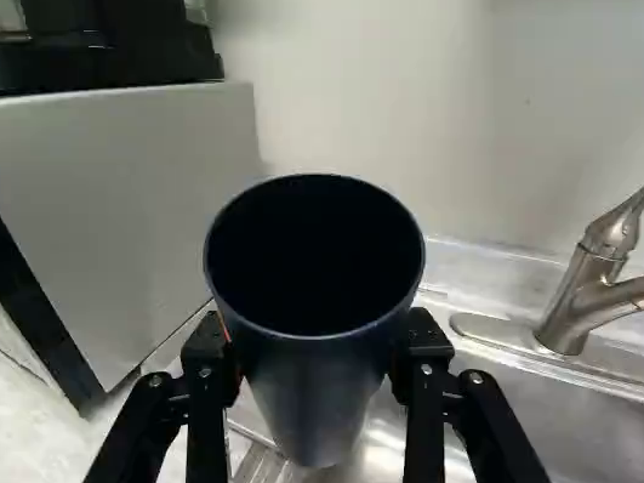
(1) What is the distance between the camera and the spot at [154, 129]?
a. 301 millimetres
b. 88 millimetres
c. 200 millimetres
d. 133 millimetres
Solution: a
(2) What is the distance between the camera and the spot at [176, 317]?
a. 385 millimetres
b. 1794 millimetres
c. 179 millimetres
d. 832 millimetres
Solution: a
(3) What is the distance between the camera and the spot at [103, 430]?
a. 643 millimetres
b. 141 millimetres
c. 301 millimetres
Solution: c
(4) What is the distance between the camera and the spot at [33, 115]?
a. 115 millimetres
b. 205 millimetres
c. 64 millimetres
d. 367 millimetres
Solution: b
(5) What is the distance between the camera and the spot at [479, 478]?
a. 102 millimetres
b. 63 millimetres
Solution: a
(6) What is the distance between the camera and the spot at [388, 414]?
a. 122 millimetres
b. 951 millimetres
c. 242 millimetres
d. 480 millimetres
Solution: d
(7) I need the actual distance from the spot at [463, 456] to the spot at [33, 115], not the on-screen one.
a. 441 millimetres
b. 659 millimetres
c. 1475 millimetres
d. 986 millimetres
Solution: b
